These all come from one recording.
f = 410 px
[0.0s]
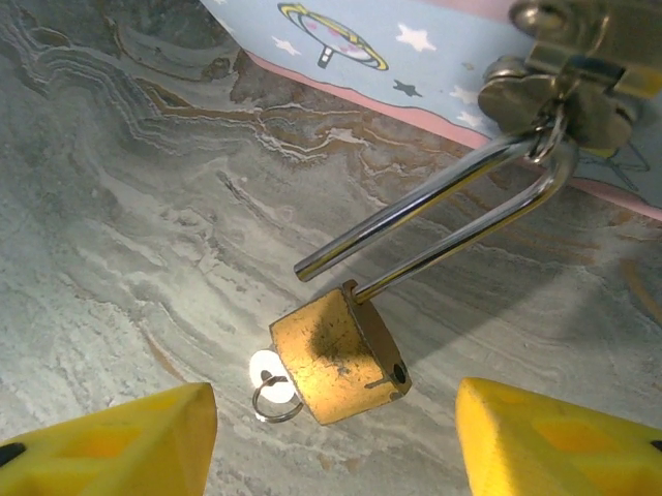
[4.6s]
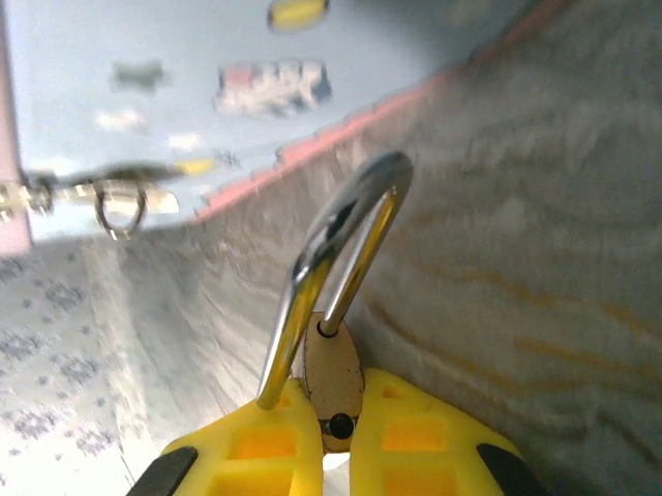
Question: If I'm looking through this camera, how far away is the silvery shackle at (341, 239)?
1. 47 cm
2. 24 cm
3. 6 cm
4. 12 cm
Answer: 3. 6 cm

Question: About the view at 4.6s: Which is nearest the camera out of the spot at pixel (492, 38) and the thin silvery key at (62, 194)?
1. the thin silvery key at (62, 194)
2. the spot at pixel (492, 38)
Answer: 2. the spot at pixel (492, 38)

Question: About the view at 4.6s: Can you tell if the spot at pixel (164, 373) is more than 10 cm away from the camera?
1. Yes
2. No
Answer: 1. Yes

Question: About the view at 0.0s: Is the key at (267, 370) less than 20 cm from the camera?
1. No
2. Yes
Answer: 2. Yes

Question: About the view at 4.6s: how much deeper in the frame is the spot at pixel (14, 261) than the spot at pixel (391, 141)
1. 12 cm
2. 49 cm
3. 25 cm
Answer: 2. 49 cm

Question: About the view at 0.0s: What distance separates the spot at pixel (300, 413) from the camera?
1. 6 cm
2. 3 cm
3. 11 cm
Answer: 3. 11 cm

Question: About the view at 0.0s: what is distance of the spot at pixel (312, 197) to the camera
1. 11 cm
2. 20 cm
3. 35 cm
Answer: 1. 11 cm

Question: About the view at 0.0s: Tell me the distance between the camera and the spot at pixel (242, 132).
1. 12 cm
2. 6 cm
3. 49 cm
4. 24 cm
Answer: 1. 12 cm

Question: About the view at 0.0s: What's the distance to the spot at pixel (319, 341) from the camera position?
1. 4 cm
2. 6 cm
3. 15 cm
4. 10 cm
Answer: 4. 10 cm

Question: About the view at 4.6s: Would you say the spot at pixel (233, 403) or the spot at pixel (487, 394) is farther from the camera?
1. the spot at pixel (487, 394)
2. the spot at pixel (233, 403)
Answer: 2. the spot at pixel (233, 403)

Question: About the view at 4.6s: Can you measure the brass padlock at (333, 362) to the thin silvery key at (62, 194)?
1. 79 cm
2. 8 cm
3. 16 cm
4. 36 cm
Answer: 2. 8 cm

